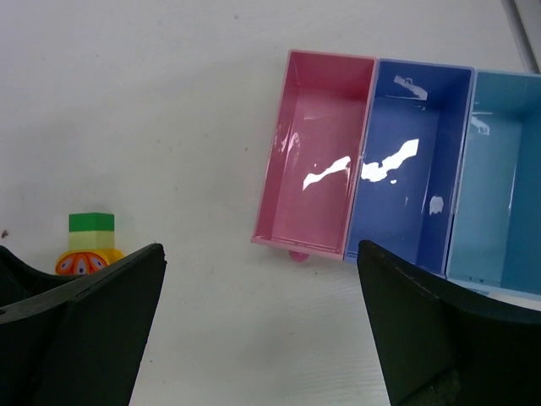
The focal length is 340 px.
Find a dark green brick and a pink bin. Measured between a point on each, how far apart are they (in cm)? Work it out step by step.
Dark green brick: at (81, 222), depth ≈ 34.3 cm
Pink bin: at (310, 181), depth ≈ 33.7 cm
Offset in the image plane ≈ 23.9 cm
Depth offset = 34.3 - 33.7 = 0.6 cm
Total distance = √(offset in the image plane² + depth offset²) = √(23.9² + 0.6²) = 23.9 cm
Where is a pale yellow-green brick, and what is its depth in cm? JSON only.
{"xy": [81, 240], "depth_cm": 34.0}
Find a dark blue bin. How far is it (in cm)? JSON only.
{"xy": [408, 173], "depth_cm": 32.2}
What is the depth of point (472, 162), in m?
0.313
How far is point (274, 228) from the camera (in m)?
0.338
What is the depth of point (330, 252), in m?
0.273
